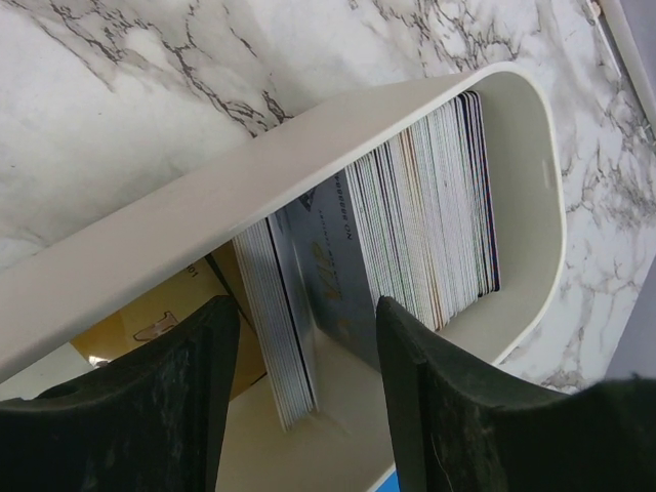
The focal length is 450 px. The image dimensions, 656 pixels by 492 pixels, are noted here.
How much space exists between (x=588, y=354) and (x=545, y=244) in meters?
0.283

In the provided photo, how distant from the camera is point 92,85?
0.465ft

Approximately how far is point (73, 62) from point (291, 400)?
14.1cm

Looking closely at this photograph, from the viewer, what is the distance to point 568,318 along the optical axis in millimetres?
366

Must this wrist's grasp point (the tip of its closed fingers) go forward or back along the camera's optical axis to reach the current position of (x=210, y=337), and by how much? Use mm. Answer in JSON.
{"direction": "back", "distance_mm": 38}

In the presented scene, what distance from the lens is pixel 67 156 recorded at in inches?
5.56

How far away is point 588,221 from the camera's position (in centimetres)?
35.5

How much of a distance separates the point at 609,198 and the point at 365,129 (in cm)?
32.7

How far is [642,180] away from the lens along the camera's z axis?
400 mm

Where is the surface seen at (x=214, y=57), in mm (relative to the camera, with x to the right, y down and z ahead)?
(-42, -69, 163)

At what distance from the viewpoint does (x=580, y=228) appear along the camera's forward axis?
0.349 m

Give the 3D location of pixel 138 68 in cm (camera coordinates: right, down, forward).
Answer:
(-6.4, -6.0, 14.9)

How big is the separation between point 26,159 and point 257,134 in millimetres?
80

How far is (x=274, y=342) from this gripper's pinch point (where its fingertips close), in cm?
3.3

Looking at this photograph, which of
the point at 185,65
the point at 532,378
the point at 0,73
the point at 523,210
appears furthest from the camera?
the point at 532,378

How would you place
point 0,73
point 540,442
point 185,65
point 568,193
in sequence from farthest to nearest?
point 568,193
point 185,65
point 0,73
point 540,442

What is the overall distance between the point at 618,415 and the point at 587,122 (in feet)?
1.165

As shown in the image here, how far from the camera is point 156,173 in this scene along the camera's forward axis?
15.8 cm

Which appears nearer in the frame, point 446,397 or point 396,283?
point 446,397

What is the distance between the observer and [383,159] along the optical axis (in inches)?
5.83

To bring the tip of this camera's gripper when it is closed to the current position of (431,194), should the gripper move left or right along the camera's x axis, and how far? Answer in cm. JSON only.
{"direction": "right", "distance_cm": 4.5}

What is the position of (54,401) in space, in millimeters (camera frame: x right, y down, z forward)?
(-40, 23, 64)

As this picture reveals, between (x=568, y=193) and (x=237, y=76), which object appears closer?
(x=237, y=76)

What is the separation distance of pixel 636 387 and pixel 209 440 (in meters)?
0.099

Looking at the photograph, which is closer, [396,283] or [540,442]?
[540,442]

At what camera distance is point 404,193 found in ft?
0.513

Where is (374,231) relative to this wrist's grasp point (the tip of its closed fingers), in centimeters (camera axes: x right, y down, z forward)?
(2.3, -2.5, 0.5)
